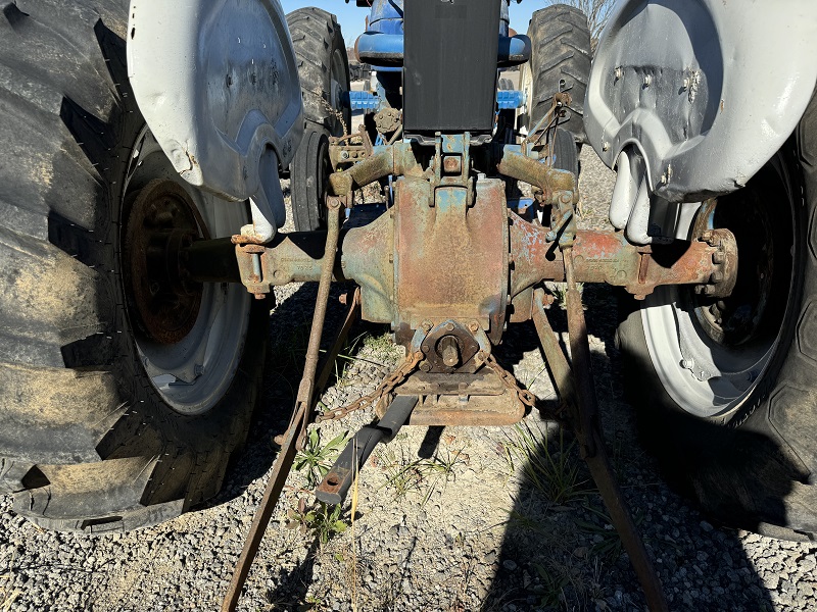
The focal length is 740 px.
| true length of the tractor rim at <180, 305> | 0.74 m |
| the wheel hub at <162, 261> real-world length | 0.40 m |
